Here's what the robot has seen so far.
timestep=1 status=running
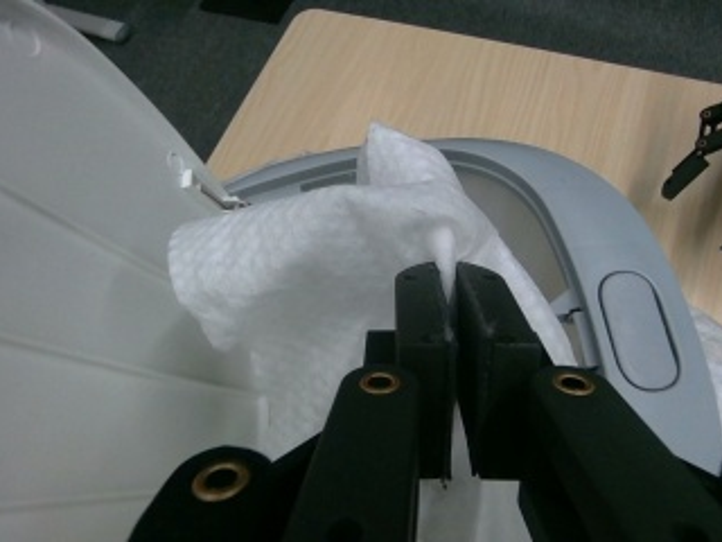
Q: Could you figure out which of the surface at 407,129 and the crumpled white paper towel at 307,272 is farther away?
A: surface at 407,129
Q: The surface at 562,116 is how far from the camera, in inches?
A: 19.0
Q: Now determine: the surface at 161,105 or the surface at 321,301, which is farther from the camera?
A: surface at 161,105
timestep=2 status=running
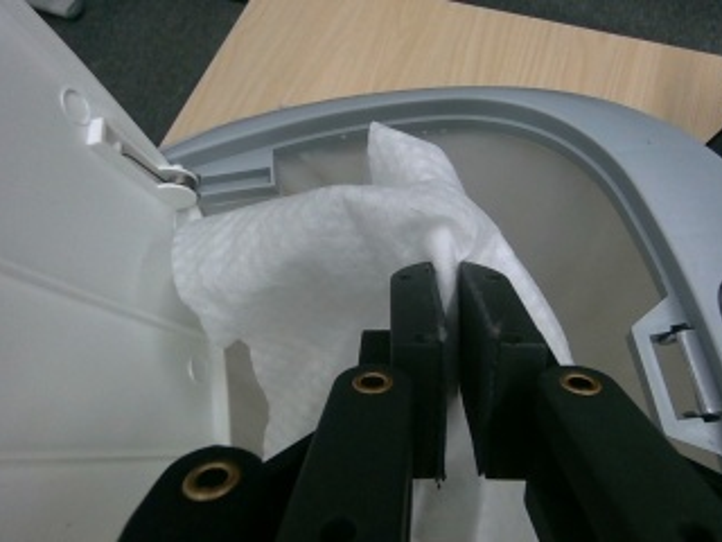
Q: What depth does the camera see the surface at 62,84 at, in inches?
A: 4.5
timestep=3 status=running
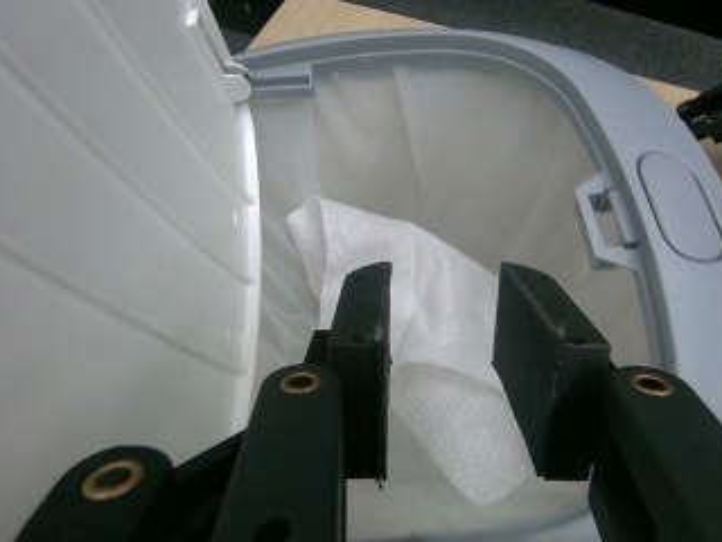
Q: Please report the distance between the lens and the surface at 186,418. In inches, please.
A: 5.2
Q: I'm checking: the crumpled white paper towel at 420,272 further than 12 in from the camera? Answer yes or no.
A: no
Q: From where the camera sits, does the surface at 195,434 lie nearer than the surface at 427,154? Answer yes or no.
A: yes
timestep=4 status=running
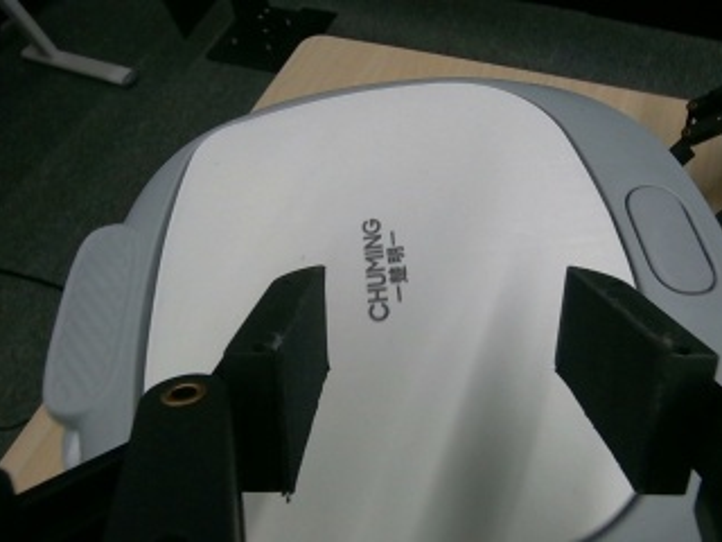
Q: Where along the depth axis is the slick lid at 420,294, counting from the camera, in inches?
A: 6.1
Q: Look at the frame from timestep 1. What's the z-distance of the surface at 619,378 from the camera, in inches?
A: 6.0
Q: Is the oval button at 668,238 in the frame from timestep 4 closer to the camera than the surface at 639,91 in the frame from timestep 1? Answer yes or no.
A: yes
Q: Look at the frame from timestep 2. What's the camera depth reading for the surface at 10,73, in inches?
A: 4.0
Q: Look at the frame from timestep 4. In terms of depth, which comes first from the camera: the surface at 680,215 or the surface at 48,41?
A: surface at 680,215
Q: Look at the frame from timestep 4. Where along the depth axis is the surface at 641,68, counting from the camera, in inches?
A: 55.6
